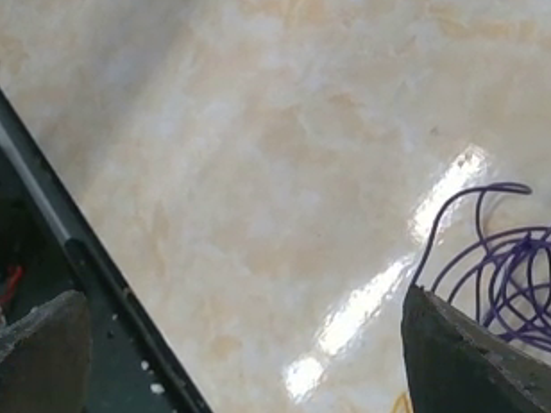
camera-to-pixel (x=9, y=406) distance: 0.097 metres.
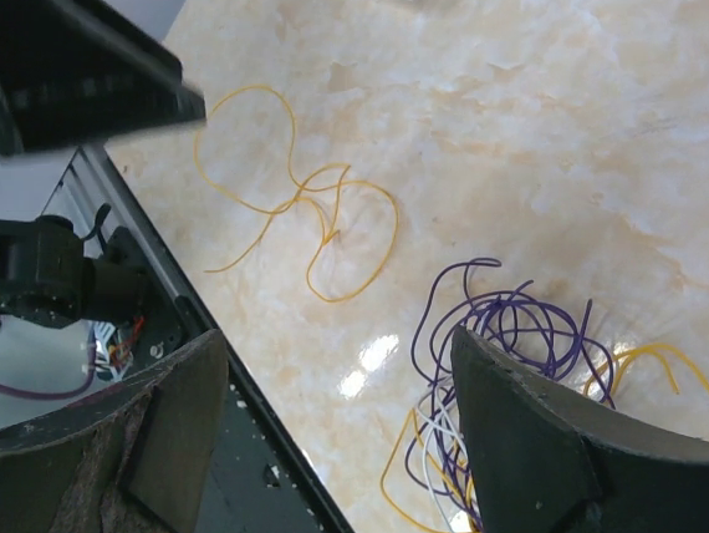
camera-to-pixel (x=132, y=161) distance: 0.606 metres.
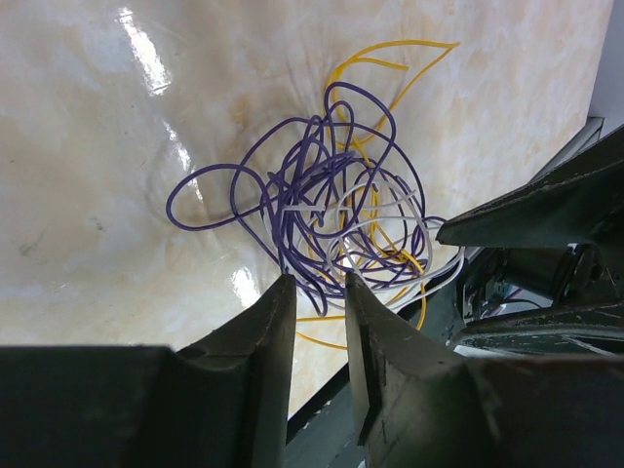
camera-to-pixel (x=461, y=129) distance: 0.299 metres.
